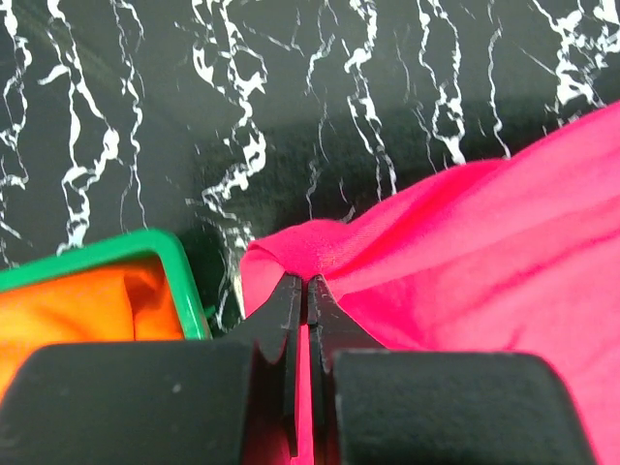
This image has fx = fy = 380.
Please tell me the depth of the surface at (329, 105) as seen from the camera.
Roughly 281 millimeters from the viewpoint.
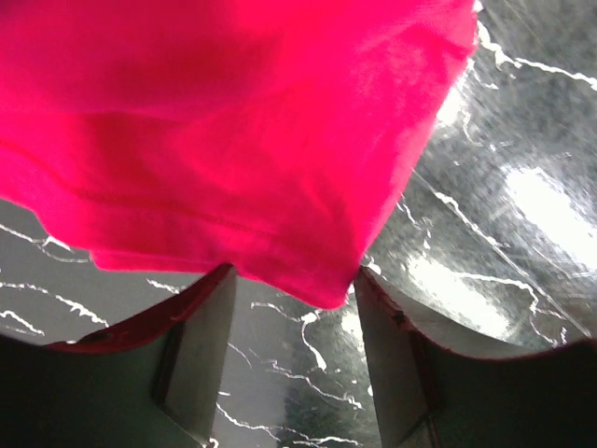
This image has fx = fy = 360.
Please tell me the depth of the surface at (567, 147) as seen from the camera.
Roughly 131 millimeters from the viewpoint.
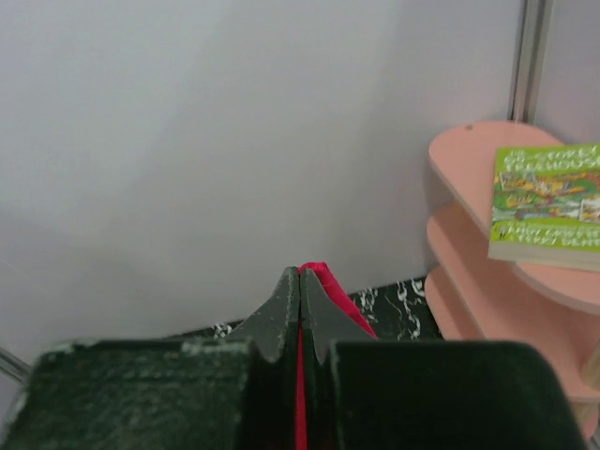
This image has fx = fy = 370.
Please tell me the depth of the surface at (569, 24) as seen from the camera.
Roughly 482 millimeters from the viewpoint.
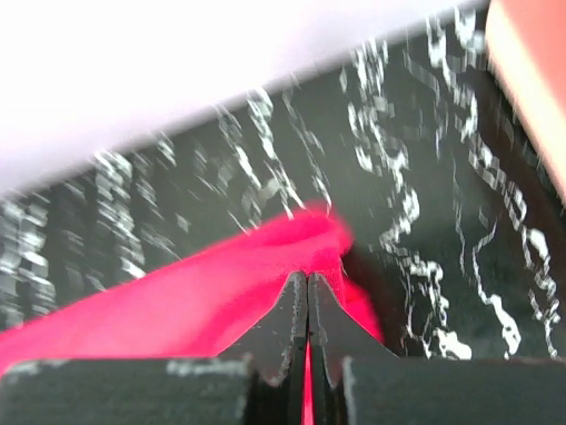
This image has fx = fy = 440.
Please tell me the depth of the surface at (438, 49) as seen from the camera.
Roughly 495 millimeters from the viewpoint.
